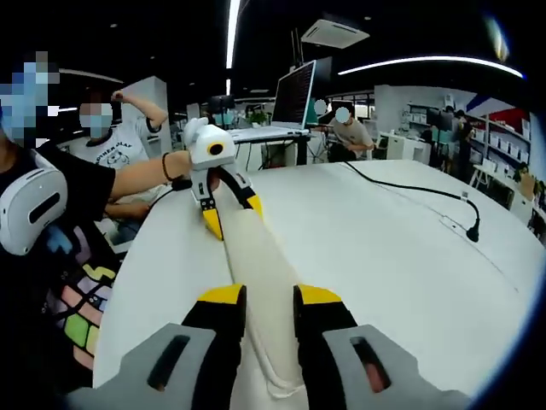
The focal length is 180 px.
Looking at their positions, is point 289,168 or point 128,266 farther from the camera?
point 289,168

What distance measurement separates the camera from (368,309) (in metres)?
0.133

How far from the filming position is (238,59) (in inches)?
125.89

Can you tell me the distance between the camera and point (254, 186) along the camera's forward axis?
43.4 centimetres

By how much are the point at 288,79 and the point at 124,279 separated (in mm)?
793

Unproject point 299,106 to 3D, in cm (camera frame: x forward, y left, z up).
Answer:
(51.9, -9.2, 32.0)

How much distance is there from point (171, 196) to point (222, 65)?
4.643 metres

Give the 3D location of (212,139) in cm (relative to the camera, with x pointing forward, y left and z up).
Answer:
(24.9, 8.7, 9.8)

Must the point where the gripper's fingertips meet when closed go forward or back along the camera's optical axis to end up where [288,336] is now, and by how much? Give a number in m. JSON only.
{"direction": "back", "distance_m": 0.029}

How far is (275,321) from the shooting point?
0.363 ft

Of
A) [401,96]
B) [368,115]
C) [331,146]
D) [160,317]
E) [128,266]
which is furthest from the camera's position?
[368,115]

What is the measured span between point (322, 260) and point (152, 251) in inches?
9.48

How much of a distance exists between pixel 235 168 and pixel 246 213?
9.1 centimetres

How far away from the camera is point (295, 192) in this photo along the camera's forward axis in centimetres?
38.9

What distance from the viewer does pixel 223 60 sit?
3.144m

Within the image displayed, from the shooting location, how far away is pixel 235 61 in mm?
3309

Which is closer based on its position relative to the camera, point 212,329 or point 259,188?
point 212,329

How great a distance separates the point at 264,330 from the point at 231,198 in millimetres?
252

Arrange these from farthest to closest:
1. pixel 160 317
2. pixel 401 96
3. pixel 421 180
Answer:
pixel 401 96 → pixel 421 180 → pixel 160 317

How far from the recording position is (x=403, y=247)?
202 mm

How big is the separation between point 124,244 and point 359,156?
7.749 feet

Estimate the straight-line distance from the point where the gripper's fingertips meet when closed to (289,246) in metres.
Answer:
0.105

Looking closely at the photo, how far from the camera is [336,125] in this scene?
1.896 metres

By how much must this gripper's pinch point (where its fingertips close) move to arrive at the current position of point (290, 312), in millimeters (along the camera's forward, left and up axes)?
(-10, -4, -25)

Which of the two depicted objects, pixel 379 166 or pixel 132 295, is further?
pixel 379 166

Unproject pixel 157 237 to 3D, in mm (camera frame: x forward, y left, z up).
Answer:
(257, 190, -54)

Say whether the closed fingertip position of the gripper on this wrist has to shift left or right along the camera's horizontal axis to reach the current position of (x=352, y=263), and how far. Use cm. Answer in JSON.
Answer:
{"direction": "right", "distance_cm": 8.7}
